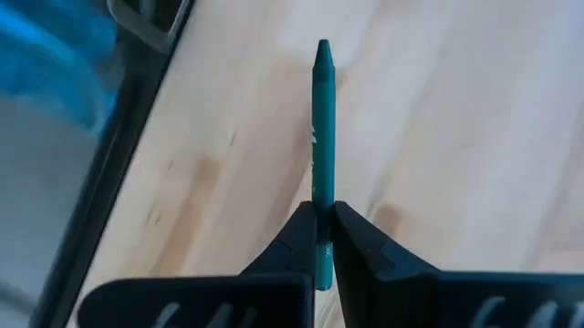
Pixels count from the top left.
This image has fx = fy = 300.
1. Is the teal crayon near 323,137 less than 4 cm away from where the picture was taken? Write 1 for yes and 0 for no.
0
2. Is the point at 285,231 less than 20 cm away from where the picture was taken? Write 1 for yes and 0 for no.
1
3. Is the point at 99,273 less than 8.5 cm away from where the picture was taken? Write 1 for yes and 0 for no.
0
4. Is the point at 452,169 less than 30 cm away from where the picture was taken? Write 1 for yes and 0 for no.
1
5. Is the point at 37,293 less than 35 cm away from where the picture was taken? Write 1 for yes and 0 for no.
1
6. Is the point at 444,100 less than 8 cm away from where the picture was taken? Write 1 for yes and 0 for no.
0
